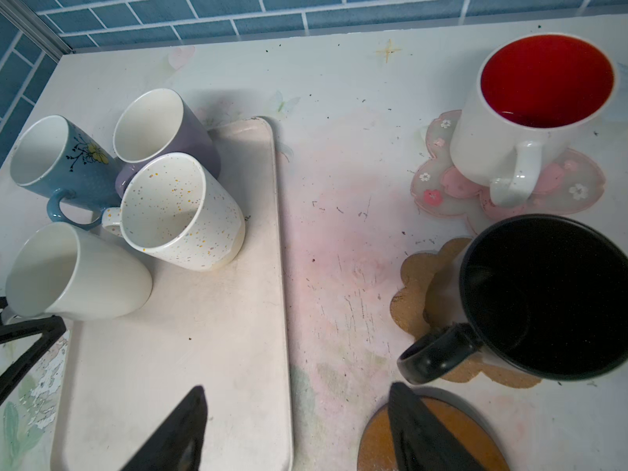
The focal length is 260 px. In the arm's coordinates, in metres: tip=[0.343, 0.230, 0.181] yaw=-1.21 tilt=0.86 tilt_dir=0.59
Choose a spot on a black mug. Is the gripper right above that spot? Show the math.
Black mug: at (551, 302)
Spot straight below the gripper: (339, 369)
Gap right in the picture: about 0.156 m
Gap up in the picture: about 0.046 m
Picture right, in the arm's axes = (cos(yaw), sin(yaw)) = (cos(-1.21), sin(-1.21)) = (0.353, -0.936)
Picture up, in the arm's axes = (-sin(yaw), cos(yaw)) = (0.936, 0.353)
Move = gap right * picture right + gap up * picture up = 0.156 * (0.353, -0.936) + 0.046 * (0.936, 0.353) = (0.098, -0.130) m
Target = tip + move = (0.343, 0.230) + (0.098, -0.130) = (0.441, 0.100) m
Distance to move = sqrt(0.098^2 + (-0.130)^2) = 0.163 m
Lined up (within 0.02 m)? 0.163 >= 0.02, so no
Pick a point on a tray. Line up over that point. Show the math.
Tray: at (196, 367)
Spot straight below the gripper: (339, 369)
Gap right in the picture: about -0.151 m
Gap up in the picture: about -0.002 m
Picture right, in the arm's axes = (cos(yaw), sin(yaw)) = (cos(-1.21), sin(-1.21)) = (0.353, -0.936)
Picture up, in the arm's axes = (-sin(yaw), cos(yaw)) = (0.936, 0.353)
Move = gap right * picture right + gap up * picture up = -0.151 * (0.353, -0.936) + (-0.002) * (0.936, 0.353) = (-0.055, 0.141) m
Target = tip + move = (0.343, 0.230) + (-0.055, 0.141) = (0.288, 0.371) m
Distance to move = sqrt((-0.055)^2 + 0.141^2) = 0.151 m
Lined up already (within 0.02 m)? 0.151 >= 0.02, so no
